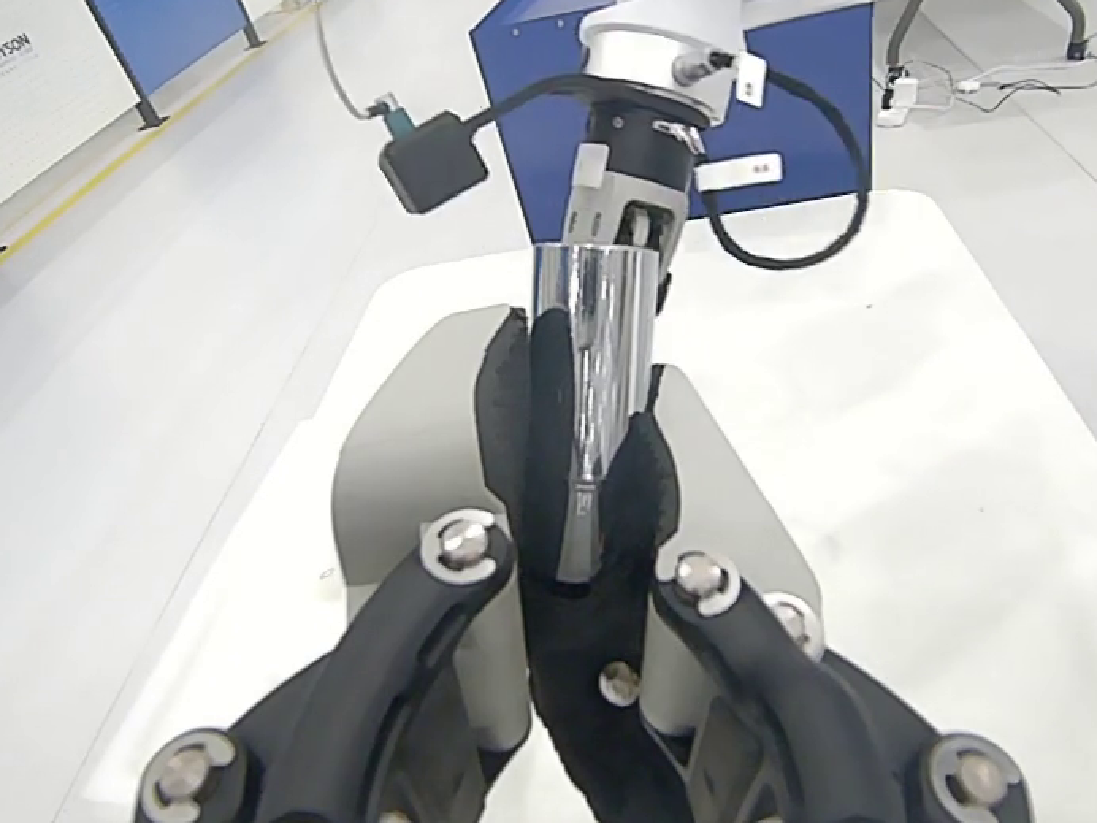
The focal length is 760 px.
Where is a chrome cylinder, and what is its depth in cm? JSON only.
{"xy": [595, 294], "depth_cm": 11.4}
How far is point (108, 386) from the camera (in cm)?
204.7
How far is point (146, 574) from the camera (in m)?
1.455
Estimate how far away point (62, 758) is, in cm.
117.8
